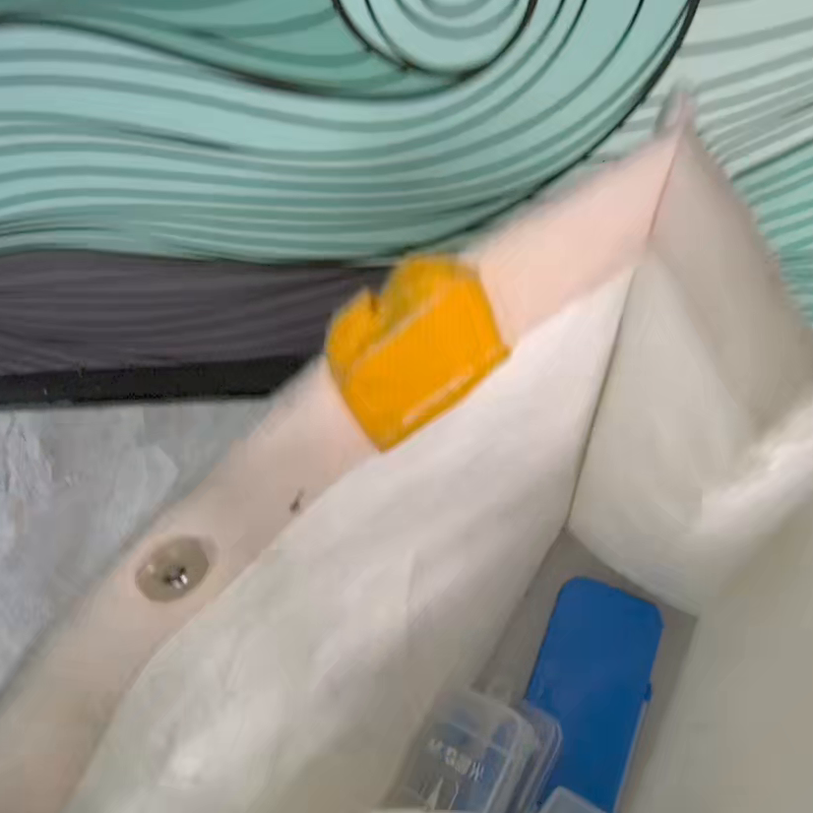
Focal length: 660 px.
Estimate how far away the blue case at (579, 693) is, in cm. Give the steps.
Actual size ≈ 5.1 cm
Endpoints: (530, 679), (643, 713)
Size in pixels = √((643 − 530)² + (713 − 679)²) = 118 px
Depth = focal length × actual size / size in pixels = 660 × 5.1 / 118 = 28.5 cm
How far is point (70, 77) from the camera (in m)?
0.27
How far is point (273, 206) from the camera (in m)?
0.32
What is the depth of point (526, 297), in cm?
14.5
